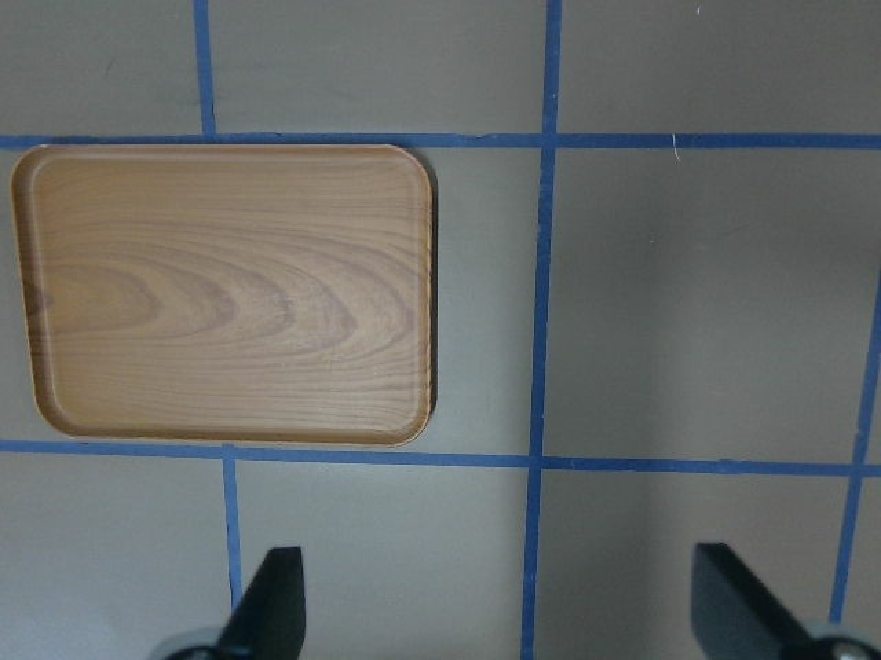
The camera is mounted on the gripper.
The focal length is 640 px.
### Give me the width of the wooden tray at (222, 292), please.
223 mm

### What's your best estimate of how long the wooden tray at (222, 292) is?
312 mm

### Tell me how far into the scene the wooden tray at (222, 292) sits, measured from the camera.
479 mm

